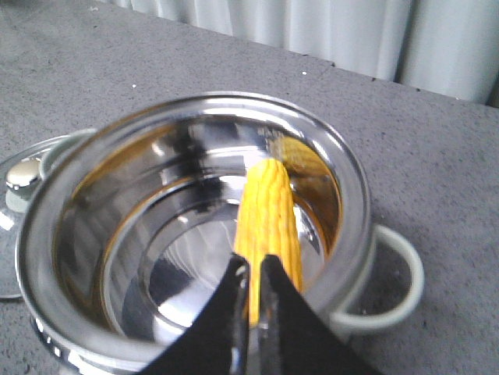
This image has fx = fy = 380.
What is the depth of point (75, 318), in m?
0.213
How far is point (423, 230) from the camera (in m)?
0.379
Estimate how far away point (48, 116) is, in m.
0.558
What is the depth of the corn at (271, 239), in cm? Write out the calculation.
Physical span ≈ 4.4 cm
Edges: (234, 245), (297, 236)
Span in pixels = √((297 - 234)² + (245 - 236)²) = 64 px
Depth = focal length · physical span / span in pixels = 380 · 4.4 / 64 = 26.1 cm
